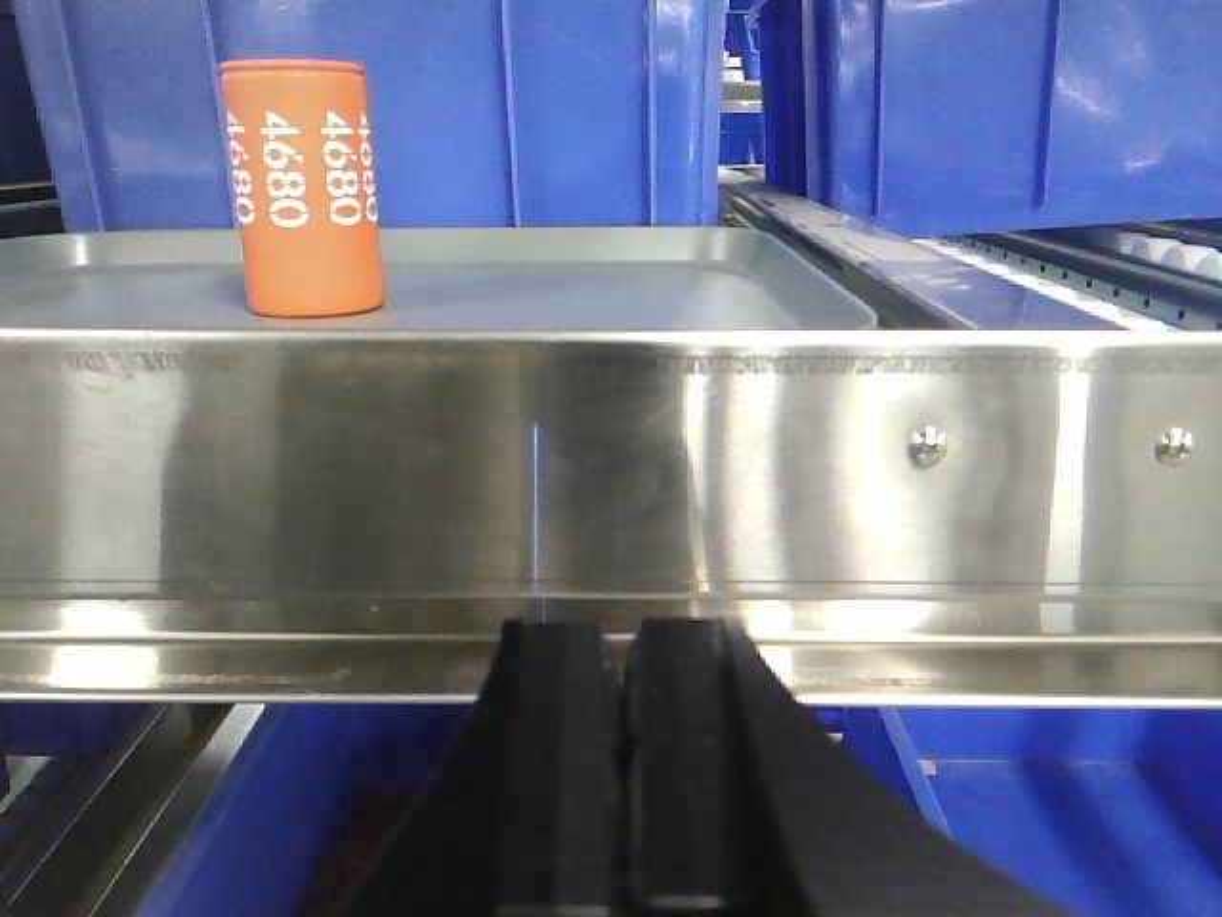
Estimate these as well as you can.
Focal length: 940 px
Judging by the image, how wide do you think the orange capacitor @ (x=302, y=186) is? 4 centimetres.
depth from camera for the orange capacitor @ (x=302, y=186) 30 centimetres.
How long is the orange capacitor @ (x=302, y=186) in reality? 8 centimetres.
